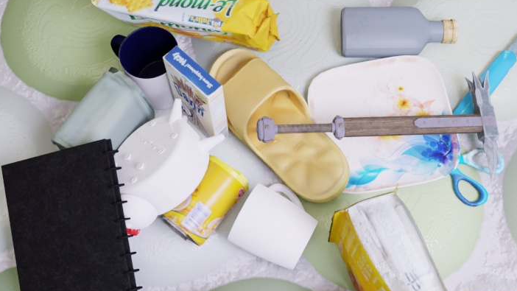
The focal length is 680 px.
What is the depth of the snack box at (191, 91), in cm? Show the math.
Edge pixels: (168, 52), (226, 132)
Real size ≈ 12.7 cm
Size in the image = sqrt((226 - 168)^2 + (132 - 52)^2) = 99 px
Depth = focal length * real size / size in the image = 680 * 12.7 / 99 = 87.2 cm
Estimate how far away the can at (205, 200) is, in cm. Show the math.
Edge pixels: (234, 168), (180, 234)
Real size ≈ 10.8 cm
Size in the image = sqrt((234 - 180)^2 + (234 - 168)^2) = 85 px
Depth = focal length * real size / size in the image = 680 * 10.8 / 85 = 86.4 cm
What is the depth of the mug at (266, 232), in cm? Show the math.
Edge pixels: (238, 204), (309, 241)
Real size ≈ 10.0 cm
Size in the image = sqrt((309 - 238)^2 + (241 - 204)^2) = 80 px
Depth = focal length * real size / size in the image = 680 * 10.0 / 80 = 85.0 cm
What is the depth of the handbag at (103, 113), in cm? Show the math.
Edge pixels: (125, 73), (59, 148)
Real size ≈ 13.0 cm
Size in the image = sqrt((125 - 59)^2 + (148 - 73)^2) = 100 px
Depth = focal length * real size / size in the image = 680 * 13.0 / 100 = 88.4 cm
